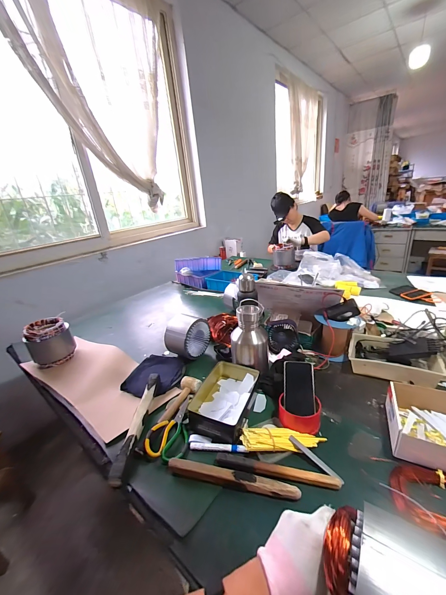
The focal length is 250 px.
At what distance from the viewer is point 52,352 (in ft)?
3.100

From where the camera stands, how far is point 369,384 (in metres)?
0.770

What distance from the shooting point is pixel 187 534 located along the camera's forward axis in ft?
1.522

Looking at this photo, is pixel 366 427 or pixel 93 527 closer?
pixel 366 427

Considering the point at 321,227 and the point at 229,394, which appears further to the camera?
the point at 321,227

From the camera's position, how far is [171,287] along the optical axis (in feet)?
5.782

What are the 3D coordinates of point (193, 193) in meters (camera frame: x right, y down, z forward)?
(-0.296, -1.027, 2.467)

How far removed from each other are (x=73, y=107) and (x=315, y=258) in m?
1.759

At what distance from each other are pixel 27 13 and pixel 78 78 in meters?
0.314

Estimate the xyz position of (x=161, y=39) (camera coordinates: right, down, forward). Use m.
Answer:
(-0.505, -2.118, 2.056)

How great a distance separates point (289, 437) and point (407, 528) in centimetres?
31.2

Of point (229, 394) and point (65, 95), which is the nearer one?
point (229, 394)

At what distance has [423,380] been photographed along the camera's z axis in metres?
0.719

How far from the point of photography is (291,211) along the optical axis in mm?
1999

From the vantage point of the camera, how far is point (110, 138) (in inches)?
65.53

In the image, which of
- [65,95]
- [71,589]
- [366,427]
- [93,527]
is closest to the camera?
[366,427]

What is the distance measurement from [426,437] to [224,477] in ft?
1.575

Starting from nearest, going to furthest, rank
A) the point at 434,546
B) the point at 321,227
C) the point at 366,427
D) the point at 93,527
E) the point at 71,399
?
the point at 434,546
the point at 366,427
the point at 71,399
the point at 93,527
the point at 321,227

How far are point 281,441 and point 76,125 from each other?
1.972m

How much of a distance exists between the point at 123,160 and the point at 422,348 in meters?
1.968

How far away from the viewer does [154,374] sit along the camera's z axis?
81.3 cm

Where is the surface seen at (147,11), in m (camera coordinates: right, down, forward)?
(-0.581, -2.190, 1.917)

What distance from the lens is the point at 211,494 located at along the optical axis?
52.4 cm
